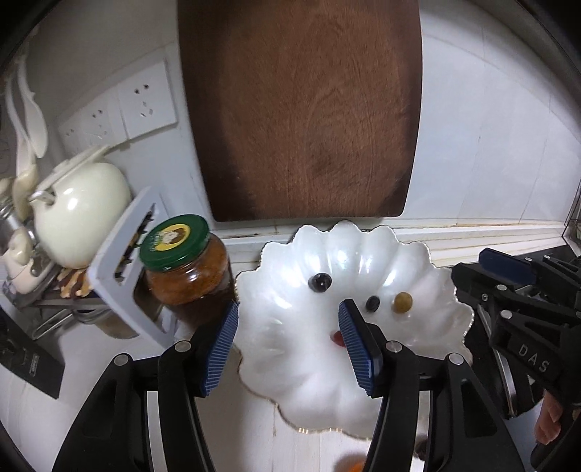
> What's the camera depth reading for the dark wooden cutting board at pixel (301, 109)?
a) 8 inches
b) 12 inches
a
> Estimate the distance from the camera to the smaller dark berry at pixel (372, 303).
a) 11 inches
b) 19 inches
a
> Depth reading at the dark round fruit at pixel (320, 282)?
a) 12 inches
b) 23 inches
a
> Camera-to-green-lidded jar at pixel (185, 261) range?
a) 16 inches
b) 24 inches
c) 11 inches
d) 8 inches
d
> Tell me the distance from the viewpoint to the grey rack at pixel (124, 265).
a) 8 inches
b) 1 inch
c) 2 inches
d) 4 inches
a
